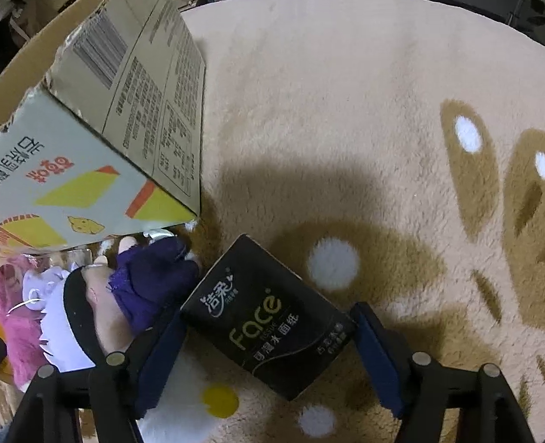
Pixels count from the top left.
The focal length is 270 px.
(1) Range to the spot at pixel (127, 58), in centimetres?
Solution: roughly 8.0 cm
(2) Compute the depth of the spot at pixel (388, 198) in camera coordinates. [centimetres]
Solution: roughly 13.2 cm
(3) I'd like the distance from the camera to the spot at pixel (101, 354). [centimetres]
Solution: roughly 9.6 cm
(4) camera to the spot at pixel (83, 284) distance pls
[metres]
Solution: roughly 0.108 m
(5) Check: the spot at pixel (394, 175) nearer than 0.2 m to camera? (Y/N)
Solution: Y
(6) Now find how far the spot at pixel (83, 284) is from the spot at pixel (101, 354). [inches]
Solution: roughly 1.5 in
